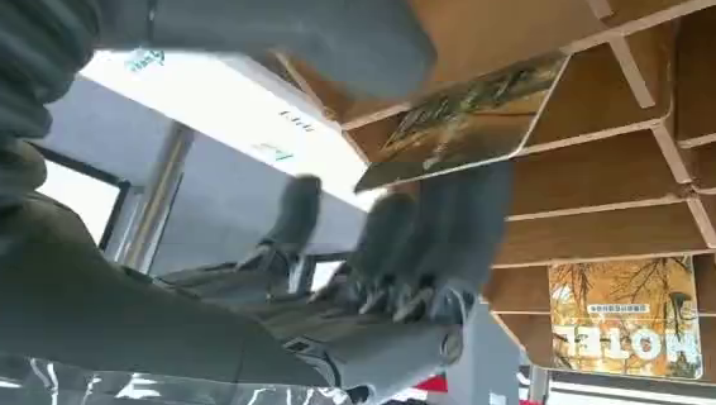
Input: How much extra distance from the camera does the surface at (x=638, y=229) have compared with the surface at (x=682, y=149)?
Output: Relative to the camera, the surface at (x=638, y=229) is deeper than the surface at (x=682, y=149) by 3.5 centimeters.
Input: what depth is the surface at (x=534, y=157) at
Output: The image puts the surface at (x=534, y=157) at a depth of 18.2 centimeters.
Input: the depth at the surface at (x=676, y=138)?
Output: From the lens, the surface at (x=676, y=138) is about 12.9 centimeters away.
Input: Guess how far the surface at (x=709, y=113) is from the lens.
Output: The z-distance from the camera to the surface at (x=709, y=113) is 12.4 centimeters.
